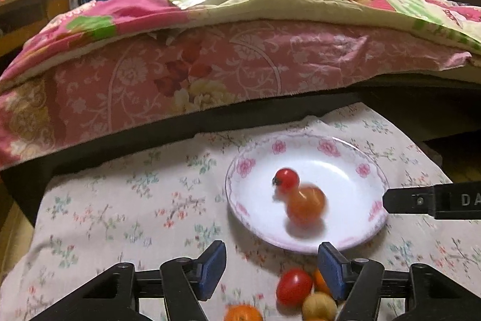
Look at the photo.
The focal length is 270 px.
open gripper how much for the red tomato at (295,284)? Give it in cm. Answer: 3 cm or so.
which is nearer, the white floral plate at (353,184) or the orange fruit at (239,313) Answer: The orange fruit is nearer.
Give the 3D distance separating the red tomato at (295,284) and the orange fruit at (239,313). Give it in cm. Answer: 5 cm or so.
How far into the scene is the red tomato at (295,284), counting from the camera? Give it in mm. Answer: Roughly 218 mm.
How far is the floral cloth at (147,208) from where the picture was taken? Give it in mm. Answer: The floral cloth at (147,208) sits about 293 mm away.
